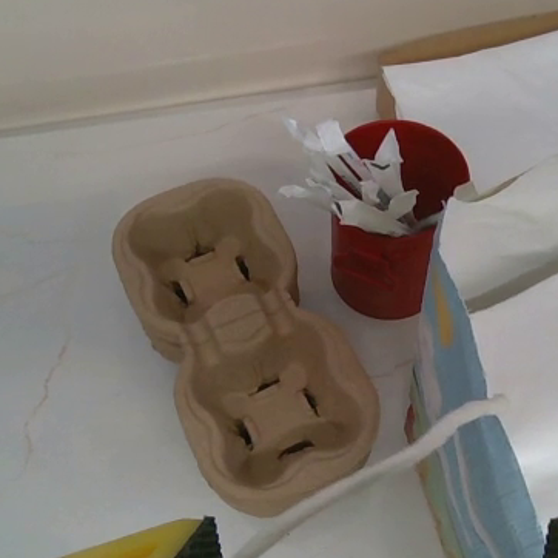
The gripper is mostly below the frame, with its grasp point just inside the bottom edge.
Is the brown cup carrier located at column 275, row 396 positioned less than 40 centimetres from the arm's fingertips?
Yes.
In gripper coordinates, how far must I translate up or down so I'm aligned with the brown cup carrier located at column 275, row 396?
Down: 13.7 centimetres.
